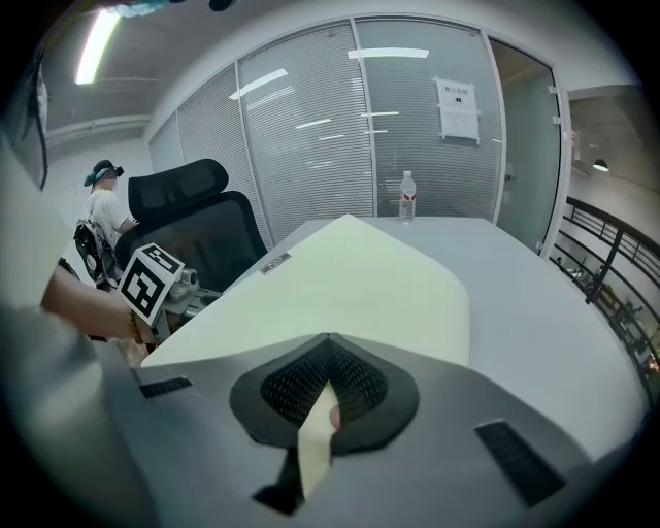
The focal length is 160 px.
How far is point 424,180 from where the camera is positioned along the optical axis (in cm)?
98.5

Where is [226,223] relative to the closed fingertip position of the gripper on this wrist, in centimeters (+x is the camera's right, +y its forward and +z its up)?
(-38.6, 40.3, 19.0)

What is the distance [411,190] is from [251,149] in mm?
1379

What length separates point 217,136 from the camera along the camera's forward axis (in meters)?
1.092

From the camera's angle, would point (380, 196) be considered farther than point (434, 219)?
Yes

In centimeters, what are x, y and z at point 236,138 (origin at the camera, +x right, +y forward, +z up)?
(-87.2, 108.3, 111.3)

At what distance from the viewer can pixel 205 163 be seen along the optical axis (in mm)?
402

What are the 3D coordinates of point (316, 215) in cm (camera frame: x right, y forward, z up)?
(-13.7, 132.4, 39.1)

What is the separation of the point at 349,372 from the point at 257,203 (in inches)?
64.38

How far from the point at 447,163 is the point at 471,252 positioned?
932 mm

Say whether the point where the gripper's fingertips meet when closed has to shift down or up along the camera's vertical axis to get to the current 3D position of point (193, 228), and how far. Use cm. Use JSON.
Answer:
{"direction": "up", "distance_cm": 15.6}

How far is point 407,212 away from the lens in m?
0.608

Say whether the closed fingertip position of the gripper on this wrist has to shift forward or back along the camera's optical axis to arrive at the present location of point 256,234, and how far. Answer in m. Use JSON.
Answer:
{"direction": "forward", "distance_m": 0.509}

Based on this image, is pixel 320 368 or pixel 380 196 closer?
pixel 320 368

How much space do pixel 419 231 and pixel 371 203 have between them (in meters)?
0.699

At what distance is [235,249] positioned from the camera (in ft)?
1.764

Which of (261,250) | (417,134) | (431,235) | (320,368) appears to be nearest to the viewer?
(320,368)

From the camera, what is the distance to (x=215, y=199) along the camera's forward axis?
469mm

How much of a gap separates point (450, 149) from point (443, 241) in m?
0.937

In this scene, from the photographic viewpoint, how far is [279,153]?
1107mm

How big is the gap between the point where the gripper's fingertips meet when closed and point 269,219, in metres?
1.555

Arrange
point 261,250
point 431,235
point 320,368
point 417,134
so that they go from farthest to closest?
point 417,134
point 261,250
point 431,235
point 320,368

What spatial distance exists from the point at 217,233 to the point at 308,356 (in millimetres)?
580

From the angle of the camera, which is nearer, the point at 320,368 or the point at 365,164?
the point at 320,368

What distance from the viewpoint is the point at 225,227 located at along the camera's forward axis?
50.7cm

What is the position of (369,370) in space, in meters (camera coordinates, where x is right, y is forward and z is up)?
(0.019, 0.066, -0.055)

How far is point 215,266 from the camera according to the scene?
466mm
